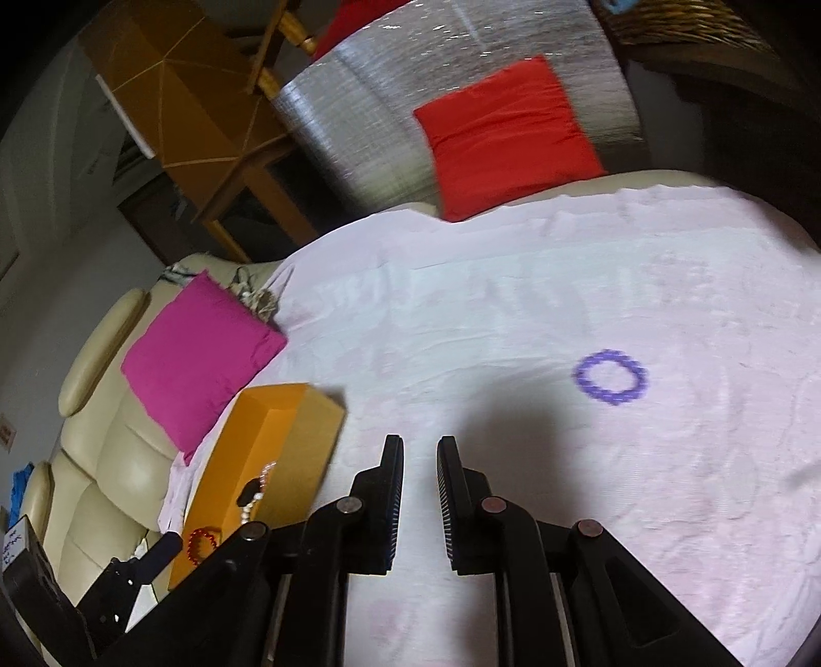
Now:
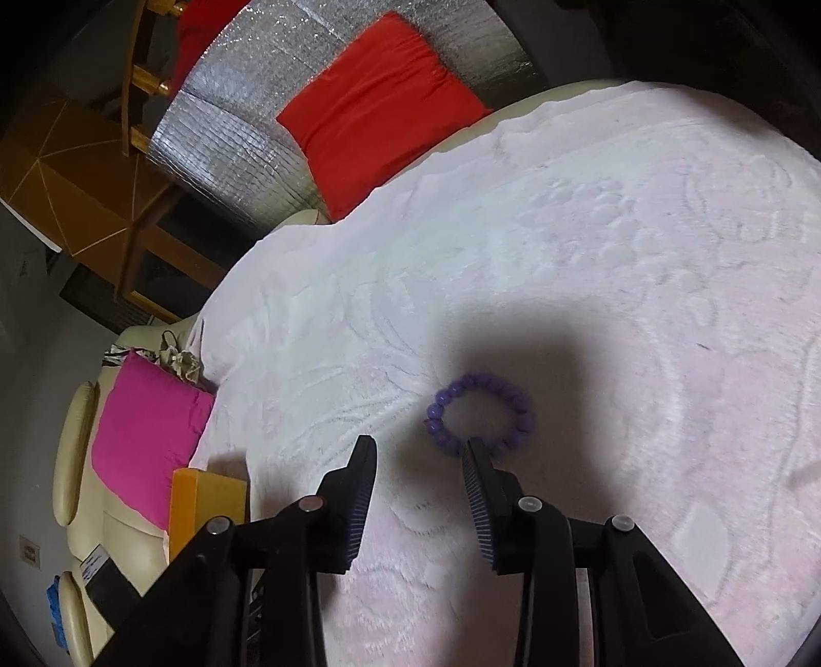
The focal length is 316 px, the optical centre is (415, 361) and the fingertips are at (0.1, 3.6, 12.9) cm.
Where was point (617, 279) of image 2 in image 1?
[698, 318]
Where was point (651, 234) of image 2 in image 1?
[721, 298]
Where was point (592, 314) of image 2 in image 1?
[683, 334]
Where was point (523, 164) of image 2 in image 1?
[643, 229]
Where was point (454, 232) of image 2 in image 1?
[590, 261]
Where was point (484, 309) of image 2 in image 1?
[616, 315]
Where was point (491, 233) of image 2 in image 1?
[620, 270]
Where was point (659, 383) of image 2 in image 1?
[716, 379]
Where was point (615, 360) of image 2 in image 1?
[694, 361]
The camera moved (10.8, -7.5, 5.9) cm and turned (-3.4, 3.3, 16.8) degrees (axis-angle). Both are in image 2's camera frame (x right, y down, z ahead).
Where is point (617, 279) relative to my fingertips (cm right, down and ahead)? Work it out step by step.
Same point in image 1: (698, 318)
Lens distortion: too large to triangulate
Estimated depth: about 14.8 cm
Right of the camera: about 11.4 cm
Down from the camera: about -4.7 cm
From the fingertips = (right, down, depth) - fingertips = (11.4, -4.7, 14.8) - (0.1, 3.6, 12.9) = (11.3, -8.3, 1.9) cm
Would closing now pinch that exact spot? no
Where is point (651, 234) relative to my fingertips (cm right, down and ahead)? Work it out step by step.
Same point in image 1: (721, 298)
Lens distortion: too large to triangulate
Estimated depth: about 14.0 cm
Right of the camera: about 14.3 cm
Down from the camera: about -7.7 cm
From the fingertips = (right, down, depth) - fingertips = (14.3, -7.7, 14.0) - (0.1, 3.6, 12.9) = (14.2, -11.3, 1.1) cm
Would closing now pinch that exact spot? no
